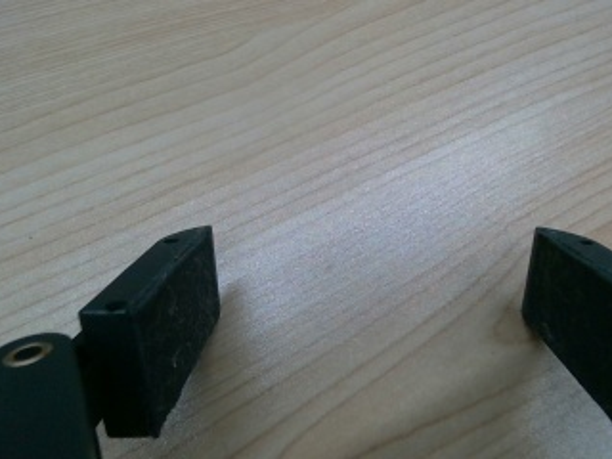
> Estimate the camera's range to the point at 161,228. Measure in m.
0.119 metres.
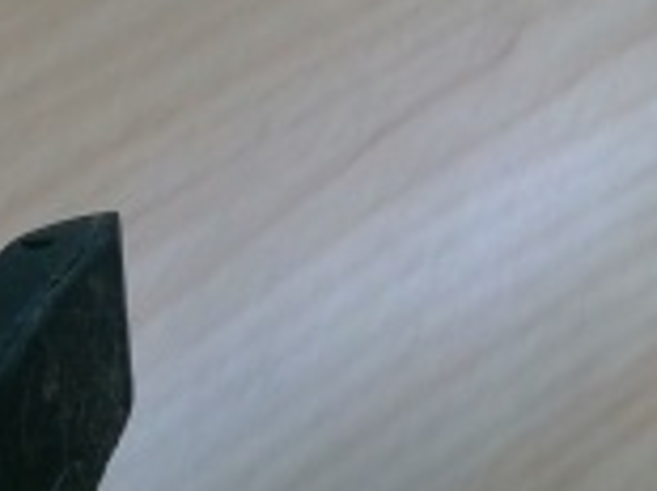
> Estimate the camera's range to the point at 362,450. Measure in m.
0.161 metres.
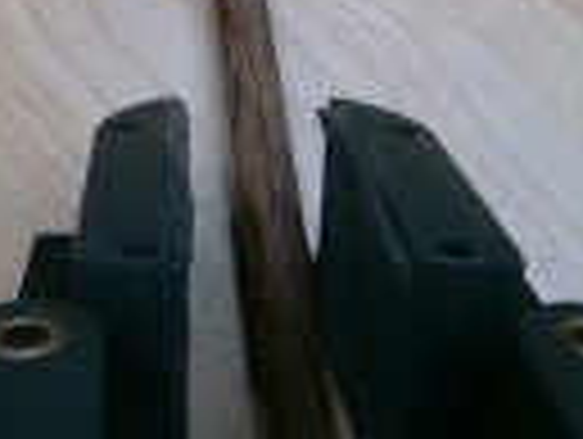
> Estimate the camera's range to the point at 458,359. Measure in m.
0.076 metres.
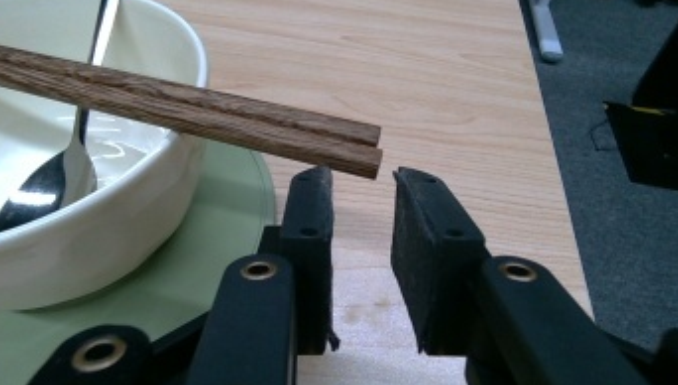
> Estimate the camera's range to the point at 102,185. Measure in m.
0.162 metres.
